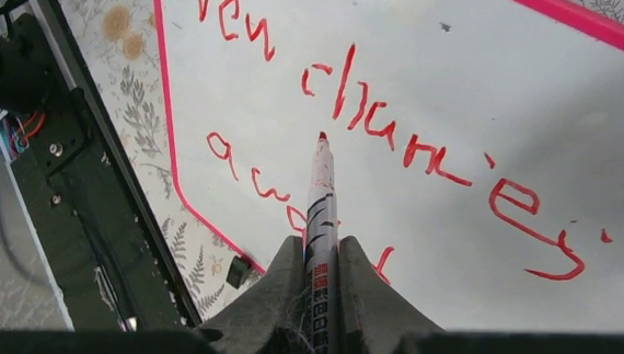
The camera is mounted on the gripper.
Point (x=197, y=261) is at a depth of 0.445 m.
Point (x=93, y=83) and point (x=459, y=276) differ in depth, and the closer of them is point (x=459, y=276).
Between point (x=403, y=112) and point (x=240, y=42), the distance is 0.107 m.
Along the camera's viewing axis, point (x=240, y=42) is 0.265 m out.
The z-distance from the camera to point (x=556, y=230) is 0.187 m.
Looking through the camera, point (x=269, y=328) is about 0.074 m away.
Judging by eye, point (x=403, y=112) is 0.212 m from the camera.
